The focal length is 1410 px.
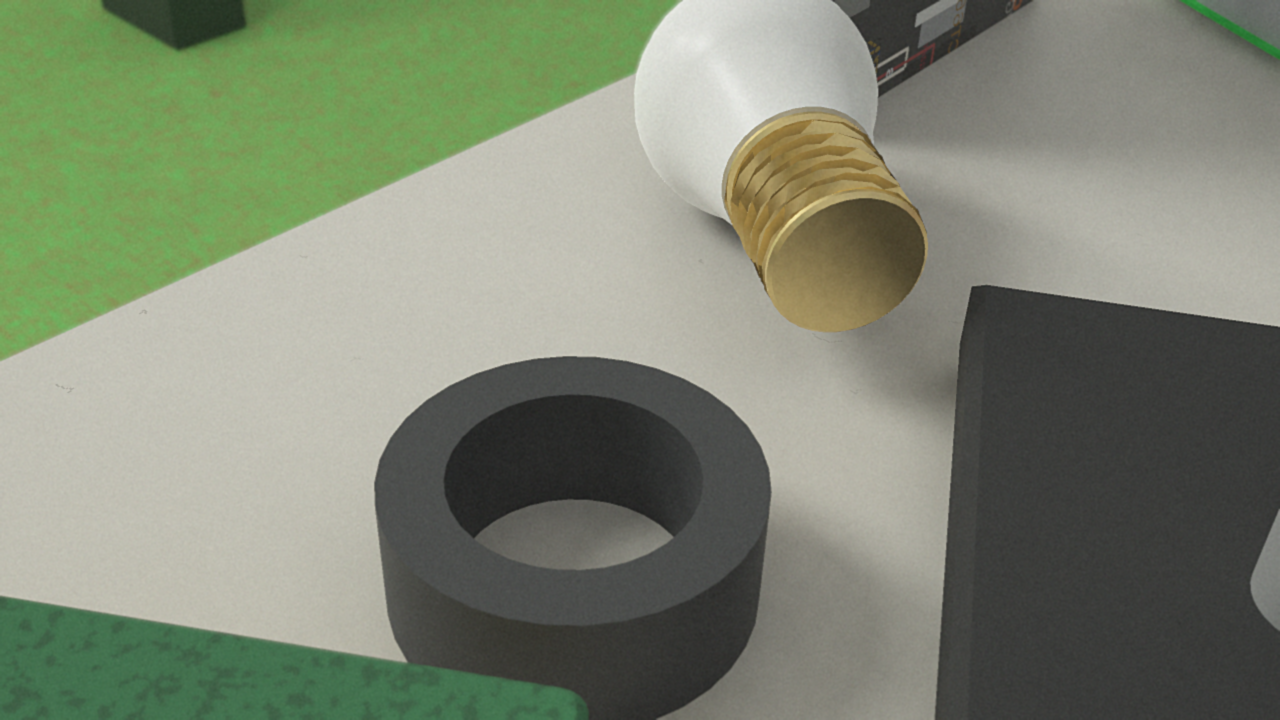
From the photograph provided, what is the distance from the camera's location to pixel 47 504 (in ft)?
0.638

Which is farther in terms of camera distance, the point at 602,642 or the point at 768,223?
the point at 768,223

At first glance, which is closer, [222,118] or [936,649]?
[936,649]

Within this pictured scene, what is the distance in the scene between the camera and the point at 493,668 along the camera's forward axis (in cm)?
16.1

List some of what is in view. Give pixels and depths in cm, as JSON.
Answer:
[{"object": "bulb", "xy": [783, 152], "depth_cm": 21.5}]

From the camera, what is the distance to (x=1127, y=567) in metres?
0.168

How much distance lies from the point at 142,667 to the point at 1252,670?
0.381 feet

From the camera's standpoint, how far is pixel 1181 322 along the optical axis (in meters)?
0.208

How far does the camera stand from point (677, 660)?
0.164 metres

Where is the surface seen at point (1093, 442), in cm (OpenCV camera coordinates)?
(6.0, 1.1, 18.6)

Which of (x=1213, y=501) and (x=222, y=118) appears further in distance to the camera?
(x=222, y=118)

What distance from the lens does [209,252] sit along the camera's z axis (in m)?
1.524

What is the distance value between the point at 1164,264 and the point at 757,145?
84 mm

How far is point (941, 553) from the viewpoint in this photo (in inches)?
7.56

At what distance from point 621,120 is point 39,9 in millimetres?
1967

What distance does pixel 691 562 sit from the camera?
16.3 centimetres

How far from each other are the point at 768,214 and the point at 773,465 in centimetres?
3.7

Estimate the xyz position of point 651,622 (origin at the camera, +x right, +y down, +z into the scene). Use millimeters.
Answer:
(1, 29, 157)
